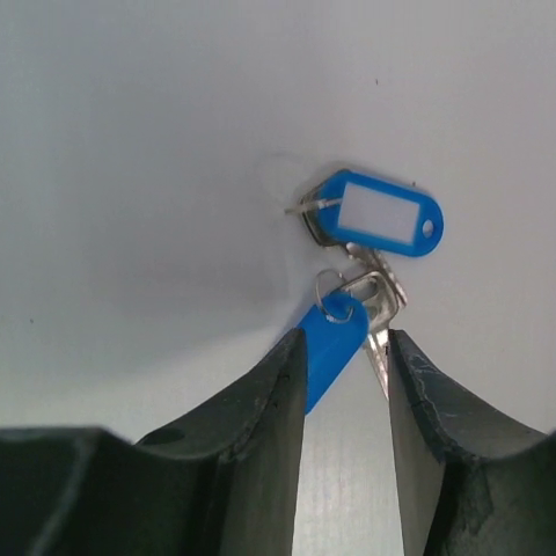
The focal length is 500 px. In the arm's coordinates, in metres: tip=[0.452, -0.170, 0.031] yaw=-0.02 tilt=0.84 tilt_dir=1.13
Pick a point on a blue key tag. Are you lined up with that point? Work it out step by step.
Blue key tag: at (380, 214)
Where the gripper would land, going straight down: (325, 328)
Offset right in the image ≈ 0.020 m
Offset up in the image ≈ 0.036 m
Image right, in the arm's axes = (cos(yaw), sin(yaw)) = (cos(-0.02), sin(-0.02)) = (1.000, -0.020)
Image up, in the arm's axes = (-sin(yaw), cos(yaw)) = (0.020, 1.000)
Move = offset right * image right + offset up * image up = 0.020 * (1.000, -0.020) + 0.036 * (0.020, 1.000) = (0.021, 0.036) m
Target = tip + move = (0.452, -0.170) + (0.021, 0.036) = (0.473, -0.134) m
Distance to move = sqrt(0.021^2 + 0.036^2) = 0.042 m
Lined up (within 0.02 m)? 0.042 >= 0.02, so no
